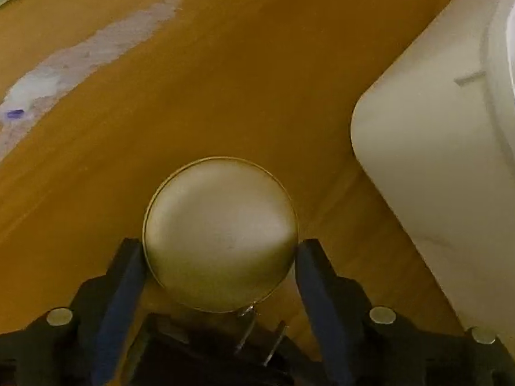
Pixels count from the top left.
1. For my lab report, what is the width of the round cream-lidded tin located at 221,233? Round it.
Maybe 5 centimeters.
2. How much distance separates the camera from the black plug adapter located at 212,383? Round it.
10 centimeters.
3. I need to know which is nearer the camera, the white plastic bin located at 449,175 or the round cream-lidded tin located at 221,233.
The white plastic bin is nearer.
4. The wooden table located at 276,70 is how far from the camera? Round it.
Close to 14 centimeters.
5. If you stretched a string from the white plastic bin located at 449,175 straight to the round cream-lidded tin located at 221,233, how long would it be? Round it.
It's about 7 centimeters.
